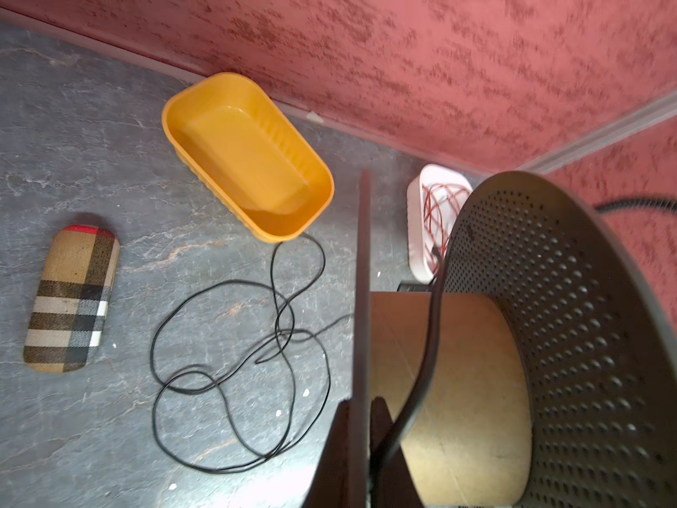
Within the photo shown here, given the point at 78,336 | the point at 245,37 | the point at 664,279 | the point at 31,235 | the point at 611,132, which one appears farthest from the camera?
the point at 611,132

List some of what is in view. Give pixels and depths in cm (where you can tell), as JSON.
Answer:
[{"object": "tub", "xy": [243, 149], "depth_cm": 50.4}, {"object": "cardboard core", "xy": [454, 374]}, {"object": "spool", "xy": [573, 329]}]

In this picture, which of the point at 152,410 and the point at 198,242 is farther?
the point at 198,242

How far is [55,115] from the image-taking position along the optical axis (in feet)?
1.347

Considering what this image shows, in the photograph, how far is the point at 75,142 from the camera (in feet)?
1.355

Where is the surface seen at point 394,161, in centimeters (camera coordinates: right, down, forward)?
(13.1, -19.8, 65.0)

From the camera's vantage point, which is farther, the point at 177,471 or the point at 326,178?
the point at 326,178

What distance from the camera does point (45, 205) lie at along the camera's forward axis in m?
0.388

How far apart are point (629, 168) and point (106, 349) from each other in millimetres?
1015

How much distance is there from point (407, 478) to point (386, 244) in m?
0.543

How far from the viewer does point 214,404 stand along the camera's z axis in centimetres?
41.7

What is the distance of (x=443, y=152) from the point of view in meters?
0.726

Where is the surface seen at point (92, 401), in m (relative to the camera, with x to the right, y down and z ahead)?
(-0.292, 0.166, 0.368)

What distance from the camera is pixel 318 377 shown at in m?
0.483

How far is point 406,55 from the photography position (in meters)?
0.458

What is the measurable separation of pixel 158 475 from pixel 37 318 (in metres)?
0.222

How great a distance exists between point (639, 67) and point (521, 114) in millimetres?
188

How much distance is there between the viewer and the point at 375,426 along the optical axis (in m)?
0.079
